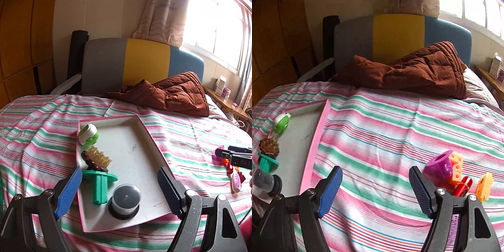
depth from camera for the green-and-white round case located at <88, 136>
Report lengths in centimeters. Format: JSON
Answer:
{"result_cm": 26.4}
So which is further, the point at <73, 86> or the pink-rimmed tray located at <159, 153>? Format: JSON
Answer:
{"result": "point at <73, 86>"}
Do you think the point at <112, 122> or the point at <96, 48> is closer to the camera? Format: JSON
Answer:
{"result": "point at <112, 122>"}
